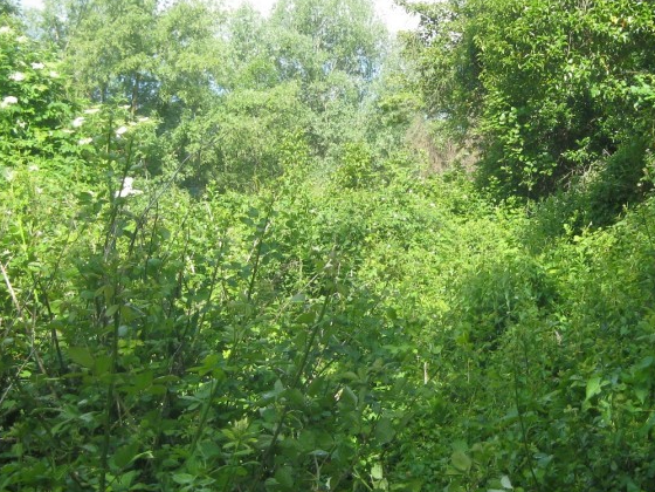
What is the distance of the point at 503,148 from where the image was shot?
45.7 feet

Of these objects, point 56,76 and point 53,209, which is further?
point 56,76

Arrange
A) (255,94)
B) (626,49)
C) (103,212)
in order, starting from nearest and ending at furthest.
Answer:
(103,212)
(626,49)
(255,94)

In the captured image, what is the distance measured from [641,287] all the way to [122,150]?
12.2 feet

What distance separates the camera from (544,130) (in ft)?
43.4

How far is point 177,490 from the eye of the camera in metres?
2.24

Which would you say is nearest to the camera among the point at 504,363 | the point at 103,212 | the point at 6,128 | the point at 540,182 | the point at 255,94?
the point at 103,212

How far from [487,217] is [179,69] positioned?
23235 millimetres

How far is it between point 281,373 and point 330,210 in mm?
7758

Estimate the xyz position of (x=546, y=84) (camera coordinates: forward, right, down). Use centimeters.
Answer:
(1208, 310, -227)

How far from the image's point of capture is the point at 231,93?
34365 mm

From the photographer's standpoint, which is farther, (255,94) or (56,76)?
(255,94)

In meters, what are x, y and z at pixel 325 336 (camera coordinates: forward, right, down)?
(2.54, 0.00, 0.26)

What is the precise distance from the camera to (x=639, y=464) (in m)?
2.89

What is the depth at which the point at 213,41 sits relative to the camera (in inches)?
1383

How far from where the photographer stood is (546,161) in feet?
43.6

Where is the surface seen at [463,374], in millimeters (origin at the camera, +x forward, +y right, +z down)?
(4157, 651, 608)

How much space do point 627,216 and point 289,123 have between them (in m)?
25.0

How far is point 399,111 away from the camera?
21.8m

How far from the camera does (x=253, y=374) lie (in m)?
2.84

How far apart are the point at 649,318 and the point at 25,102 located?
21.2 ft

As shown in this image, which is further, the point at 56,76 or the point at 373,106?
the point at 373,106

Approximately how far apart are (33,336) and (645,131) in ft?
29.0
